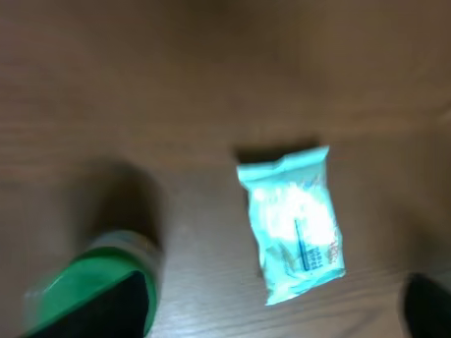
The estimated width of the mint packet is 2.9 inches.
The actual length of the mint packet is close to 4.9 inches.
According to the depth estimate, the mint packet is 11.0 inches from the camera.
